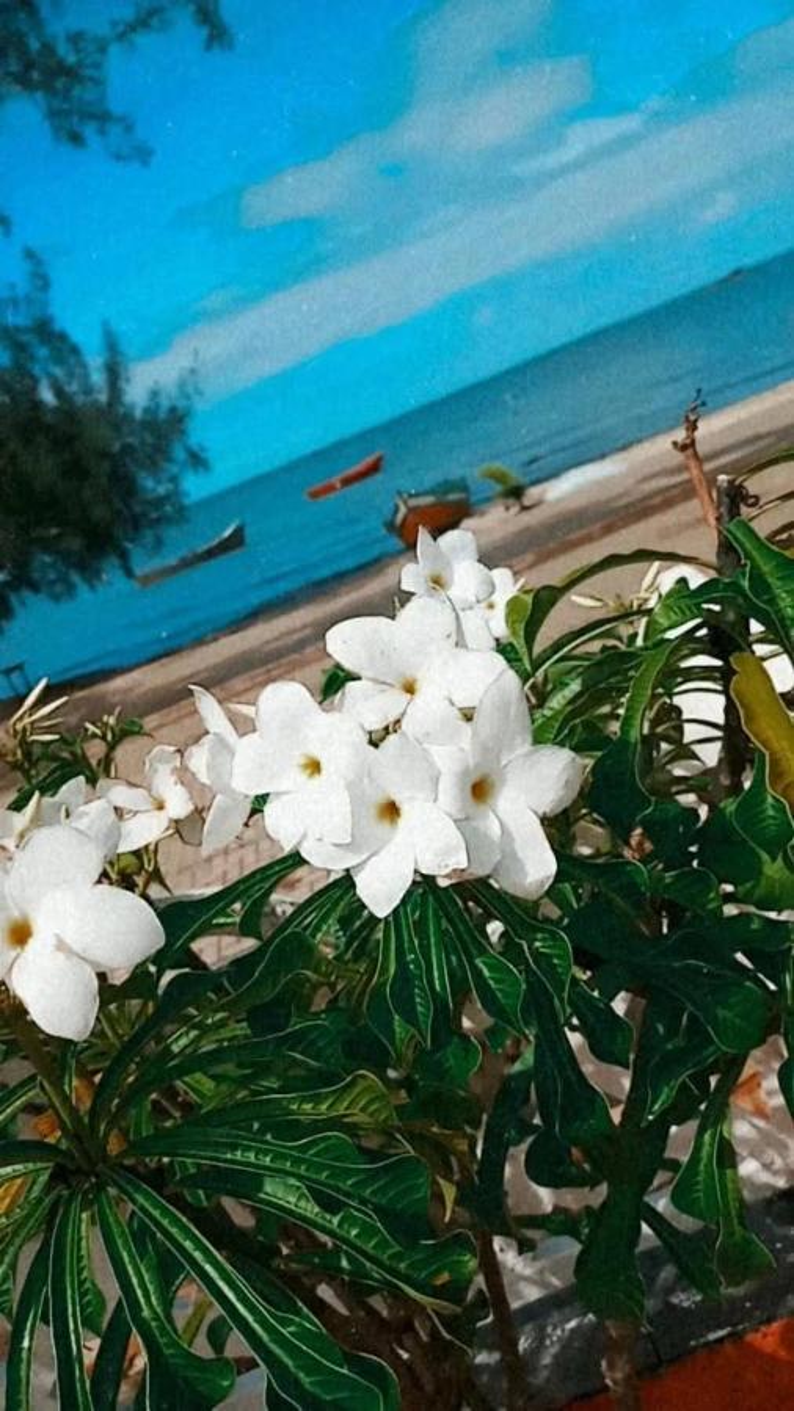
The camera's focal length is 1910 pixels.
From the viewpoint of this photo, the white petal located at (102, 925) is 620 millimeters away.
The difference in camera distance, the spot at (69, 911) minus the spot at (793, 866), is -101 millimeters.
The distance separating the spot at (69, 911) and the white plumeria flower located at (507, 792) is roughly 158 millimeters.
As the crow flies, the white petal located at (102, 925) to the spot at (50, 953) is 19 millimeters.
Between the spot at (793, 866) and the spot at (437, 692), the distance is 157 millimeters.
